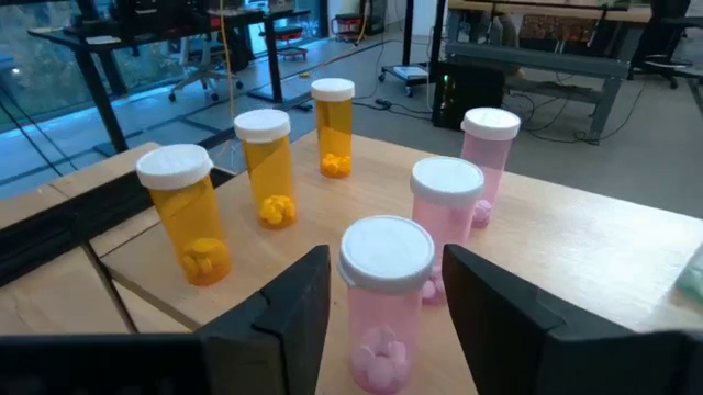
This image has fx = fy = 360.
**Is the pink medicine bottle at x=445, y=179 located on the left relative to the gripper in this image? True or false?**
False.

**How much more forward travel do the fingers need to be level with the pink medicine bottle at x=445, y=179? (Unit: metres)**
0.03 m.

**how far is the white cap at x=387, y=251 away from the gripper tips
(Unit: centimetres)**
1 cm.

